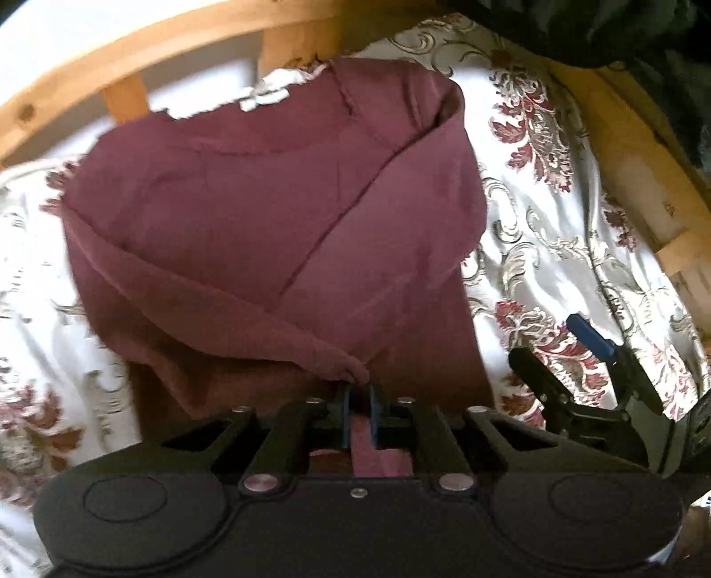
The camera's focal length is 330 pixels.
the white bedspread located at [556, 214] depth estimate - 349mm
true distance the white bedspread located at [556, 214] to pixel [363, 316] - 278mm
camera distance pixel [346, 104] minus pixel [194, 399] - 69mm
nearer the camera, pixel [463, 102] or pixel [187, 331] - pixel [187, 331]
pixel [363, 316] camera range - 288mm
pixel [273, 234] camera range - 280mm
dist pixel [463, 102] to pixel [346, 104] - 124mm
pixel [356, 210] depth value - 291mm
